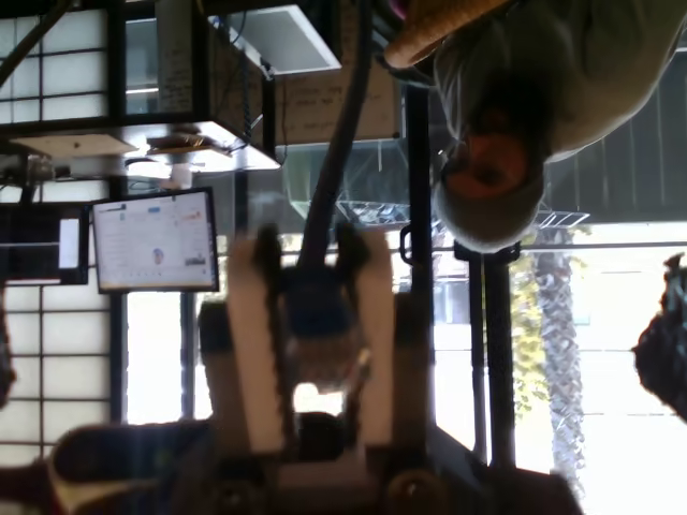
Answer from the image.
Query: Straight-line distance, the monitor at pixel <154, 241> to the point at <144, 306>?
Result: approx. 0.60 m
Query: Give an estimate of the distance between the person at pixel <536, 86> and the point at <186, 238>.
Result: approx. 1.23 m
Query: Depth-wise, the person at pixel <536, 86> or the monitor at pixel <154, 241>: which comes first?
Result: the person
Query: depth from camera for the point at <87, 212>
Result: approx. 2.26 m
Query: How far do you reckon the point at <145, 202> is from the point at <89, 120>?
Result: approx. 0.47 m
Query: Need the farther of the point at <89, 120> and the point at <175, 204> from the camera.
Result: the point at <175, 204>
